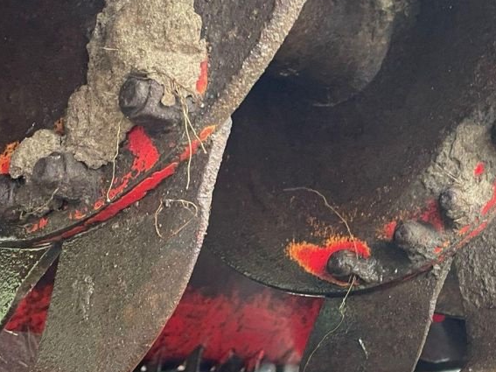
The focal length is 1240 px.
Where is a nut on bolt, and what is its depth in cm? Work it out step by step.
Location: (66, 178)
Edges: (32, 168), (101, 186)
Span in pixels = √((101 - 32)² + (186 - 168)²) = 71 px
Real span ≈ 3.5 cm
Distance = focal length × real span / span in pixels = 1240 × 3.5 / 71 = 61.1 cm
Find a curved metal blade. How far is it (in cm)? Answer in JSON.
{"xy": [122, 285], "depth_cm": 60.5}
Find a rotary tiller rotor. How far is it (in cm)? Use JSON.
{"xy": [422, 117], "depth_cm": 79.2}
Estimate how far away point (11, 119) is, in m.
0.633
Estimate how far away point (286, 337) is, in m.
1.148
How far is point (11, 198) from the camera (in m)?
0.621
